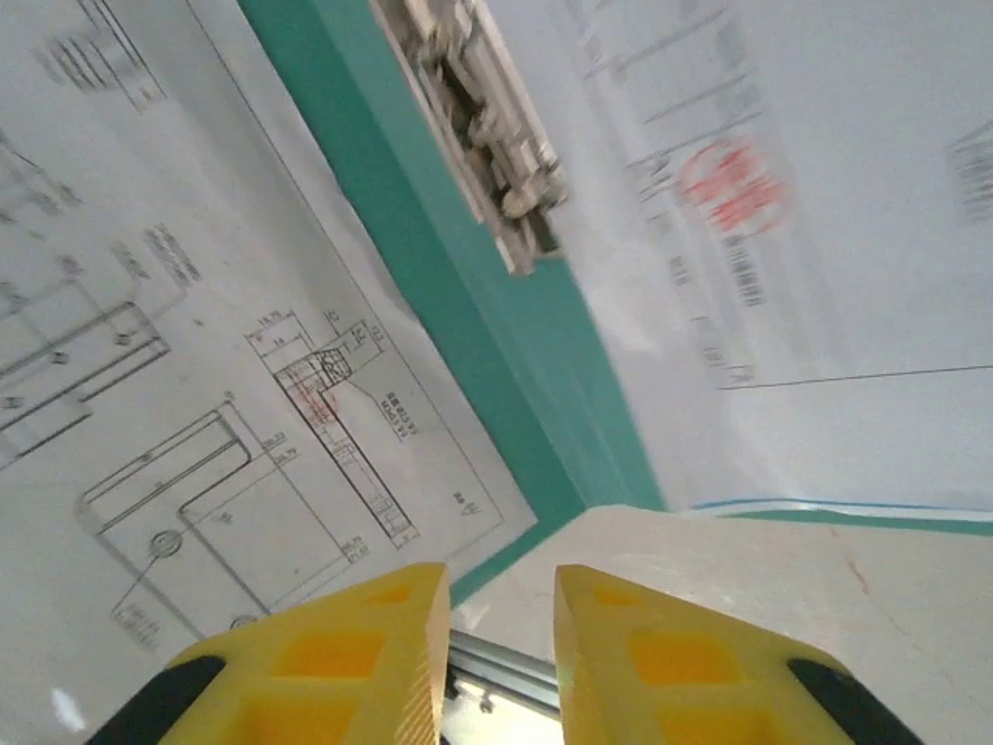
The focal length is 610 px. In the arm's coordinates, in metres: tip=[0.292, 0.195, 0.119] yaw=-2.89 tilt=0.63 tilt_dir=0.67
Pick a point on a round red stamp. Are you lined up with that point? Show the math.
Round red stamp: at (730, 182)
Where the gripper would land, going straight down: (724, 286)
Offset right in the image ≈ -0.004 m
Offset up in the image ≈ 0.028 m
Image right, in the arm's axes = (cos(yaw), sin(yaw)) = (cos(-2.89), sin(-2.89)) = (-0.969, -0.249)
Image up, in the arm's axes = (-sin(yaw), cos(yaw)) = (0.249, -0.969)
Move = offset right · image right + offset up · image up = -0.004 · (-0.969, -0.249) + 0.028 · (0.249, -0.969) = (0.011, -0.026) m
Target = tip + move = (0.292, 0.195) + (0.011, -0.026) = (0.303, 0.169) m
Length of the move = √(0.011² + (-0.026)²) = 0.028 m
Lined up (within 0.02 m)? 0.028 ≥ 0.02, so no
